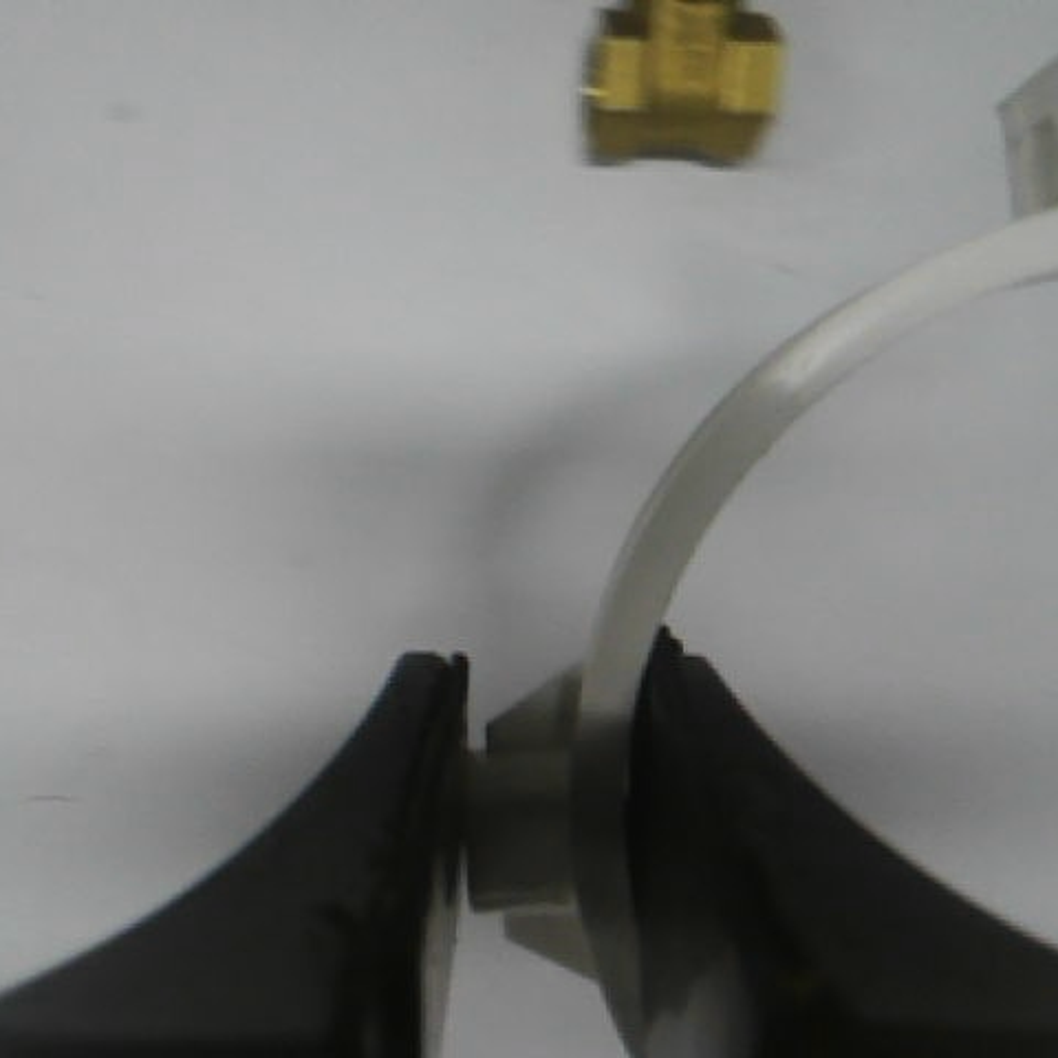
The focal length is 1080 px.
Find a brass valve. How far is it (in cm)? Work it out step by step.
Pixel: (686, 71)
Edge pixels: (589, 81), (781, 81)
Apparent size = 781 - 589 = 192 px
Physical size ≈ 3.6 cm
Depth = focal length × physical size / apparent size = 1080 × 3.6 / 192 = 20.2 cm
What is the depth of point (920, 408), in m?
0.23
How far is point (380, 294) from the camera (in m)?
0.21
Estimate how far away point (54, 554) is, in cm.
20.6
